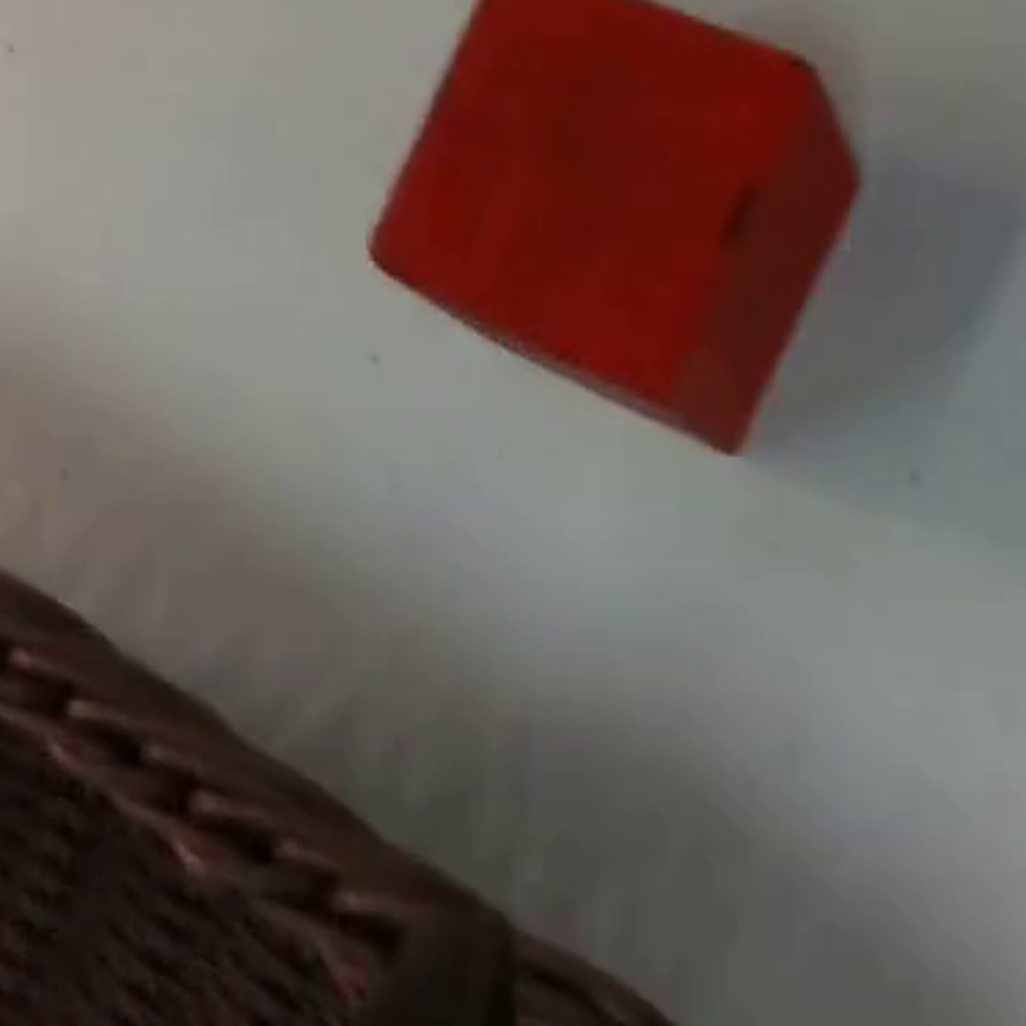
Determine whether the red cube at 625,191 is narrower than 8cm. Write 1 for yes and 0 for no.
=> 1
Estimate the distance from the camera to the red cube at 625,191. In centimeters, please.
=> ~22.4cm
